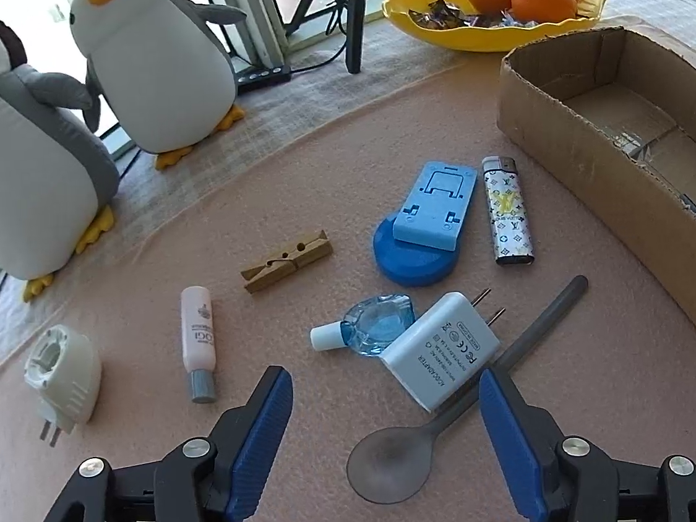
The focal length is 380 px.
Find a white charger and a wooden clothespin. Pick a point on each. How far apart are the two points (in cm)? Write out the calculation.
White charger: pixel (442, 350), depth ~ 16.4 cm
Wooden clothespin: pixel (285, 268), depth ~ 22.4 cm
Offset across the image ~ 9.3 cm
Depth offset = 22.4 - 16.4 = 6.0 cm
Straight-line distance = sqrt(offset across the image**2 + depth offset**2) = sqrt(9.3**2 + 6.0**2) = 11.1 cm
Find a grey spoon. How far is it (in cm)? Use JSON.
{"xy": [456, 406], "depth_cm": 17.2}
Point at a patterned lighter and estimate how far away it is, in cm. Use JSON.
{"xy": [507, 212], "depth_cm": 21.6}
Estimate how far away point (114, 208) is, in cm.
30.8
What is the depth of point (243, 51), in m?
0.362
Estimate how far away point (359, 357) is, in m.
0.197
